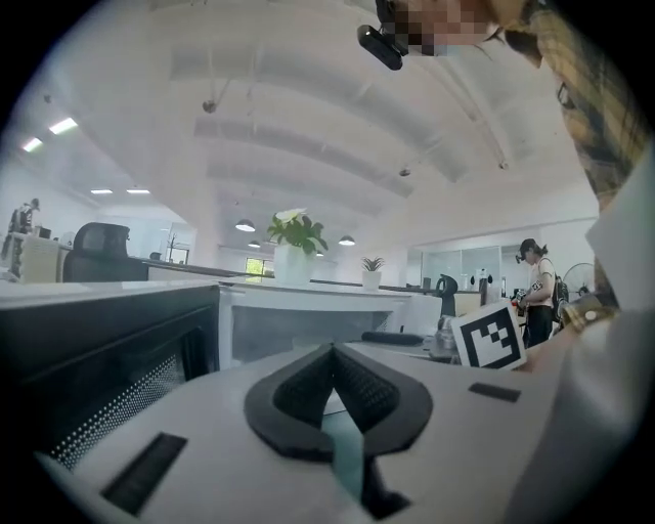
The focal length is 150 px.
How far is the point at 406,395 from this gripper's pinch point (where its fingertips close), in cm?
6.8

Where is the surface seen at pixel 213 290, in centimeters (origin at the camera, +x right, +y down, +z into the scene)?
(-13.0, 2.9, 14.7)

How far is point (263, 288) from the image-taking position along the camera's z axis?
0.197 metres

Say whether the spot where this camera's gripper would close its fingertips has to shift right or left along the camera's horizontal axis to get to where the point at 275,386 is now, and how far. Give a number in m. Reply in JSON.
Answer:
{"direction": "left", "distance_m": 0.031}

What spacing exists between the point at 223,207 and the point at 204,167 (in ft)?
5.032

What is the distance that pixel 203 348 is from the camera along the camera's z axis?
124 mm

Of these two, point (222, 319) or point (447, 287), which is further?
point (447, 287)

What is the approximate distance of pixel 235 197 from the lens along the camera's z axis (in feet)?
13.159

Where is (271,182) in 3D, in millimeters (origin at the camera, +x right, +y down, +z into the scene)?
(-1529, -2155, 3638)

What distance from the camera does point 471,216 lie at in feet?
8.659

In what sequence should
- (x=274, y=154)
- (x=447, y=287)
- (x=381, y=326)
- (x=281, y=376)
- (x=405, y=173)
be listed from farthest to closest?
(x=274, y=154) → (x=405, y=173) → (x=447, y=287) → (x=381, y=326) → (x=281, y=376)

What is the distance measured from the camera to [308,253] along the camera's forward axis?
279mm

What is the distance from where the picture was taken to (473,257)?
341.8 centimetres

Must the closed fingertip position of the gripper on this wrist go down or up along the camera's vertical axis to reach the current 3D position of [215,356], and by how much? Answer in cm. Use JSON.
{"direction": "down", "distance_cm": 6.2}

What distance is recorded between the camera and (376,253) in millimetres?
4993

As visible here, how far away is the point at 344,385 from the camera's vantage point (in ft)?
0.277

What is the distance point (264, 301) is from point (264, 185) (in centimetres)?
448.2

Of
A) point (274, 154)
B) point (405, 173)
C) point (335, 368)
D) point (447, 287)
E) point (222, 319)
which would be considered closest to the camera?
point (335, 368)

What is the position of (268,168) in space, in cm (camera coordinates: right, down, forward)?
(-145.8, -229.3, 318.6)

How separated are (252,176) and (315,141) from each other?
6.250 ft

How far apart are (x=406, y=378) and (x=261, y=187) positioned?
471.9 centimetres

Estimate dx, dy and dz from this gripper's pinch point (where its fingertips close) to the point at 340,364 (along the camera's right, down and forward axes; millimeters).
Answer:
(-1, 13, -19)

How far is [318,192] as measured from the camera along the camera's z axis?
4.034m

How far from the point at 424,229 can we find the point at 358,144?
2.637m

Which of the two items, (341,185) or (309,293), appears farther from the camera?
(341,185)

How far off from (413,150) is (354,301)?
3514 mm

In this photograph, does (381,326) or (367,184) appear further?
(367,184)
